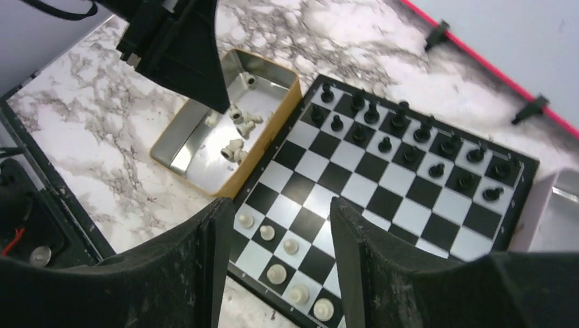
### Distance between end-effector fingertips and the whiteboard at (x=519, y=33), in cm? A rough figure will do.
37 cm

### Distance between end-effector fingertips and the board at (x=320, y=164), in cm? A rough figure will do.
21 cm

